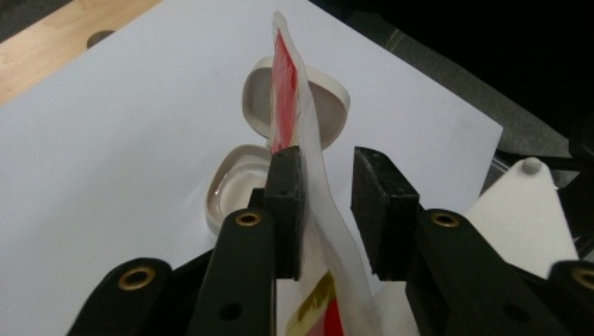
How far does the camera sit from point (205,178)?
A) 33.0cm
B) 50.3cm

A

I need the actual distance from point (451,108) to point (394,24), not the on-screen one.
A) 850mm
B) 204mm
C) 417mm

A

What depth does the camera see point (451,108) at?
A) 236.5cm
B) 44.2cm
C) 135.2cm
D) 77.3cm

B

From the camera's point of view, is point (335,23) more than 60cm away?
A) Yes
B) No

B

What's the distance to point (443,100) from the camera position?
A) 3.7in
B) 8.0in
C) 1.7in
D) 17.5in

D

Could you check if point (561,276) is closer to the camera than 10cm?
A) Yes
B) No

A

